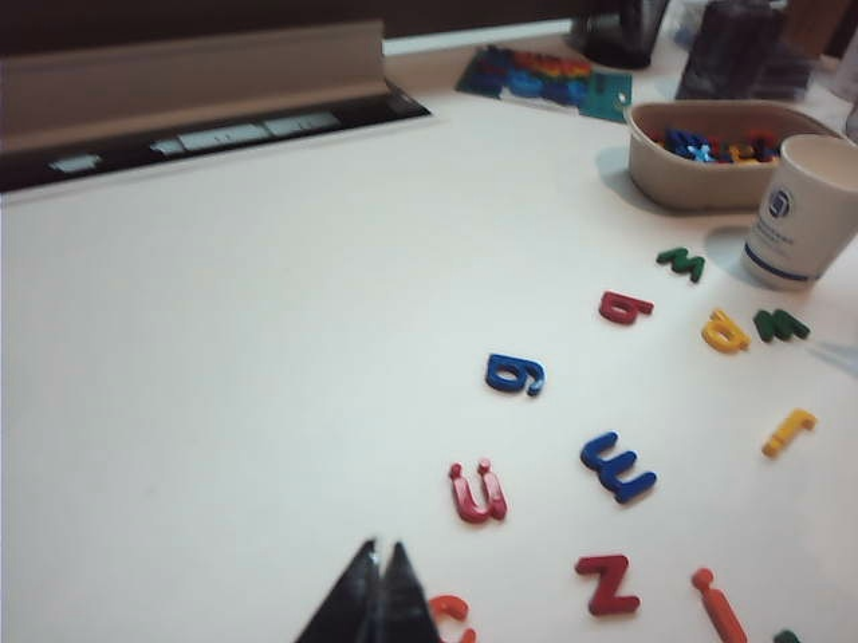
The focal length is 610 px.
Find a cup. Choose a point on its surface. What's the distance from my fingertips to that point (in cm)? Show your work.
Where the fingertips would meet: at (380, 566), depth ≈ 9.5 cm
Cup: at (806, 224), depth ≈ 38.4 cm
Forward = object depth - fingertip depth = 38.4 - 9.5 = 28.9 cm
Right of the fingertips ≈ 23.9 cm
Down from the fingertips ≈ -10.0 cm
Straight-line distance = √(forward² + right² + down²) = √(28.9² + 23.9² + (-10.0)²) = 38.8 cm
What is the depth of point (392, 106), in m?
0.580
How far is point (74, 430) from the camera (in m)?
0.283
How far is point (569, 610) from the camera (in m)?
0.245
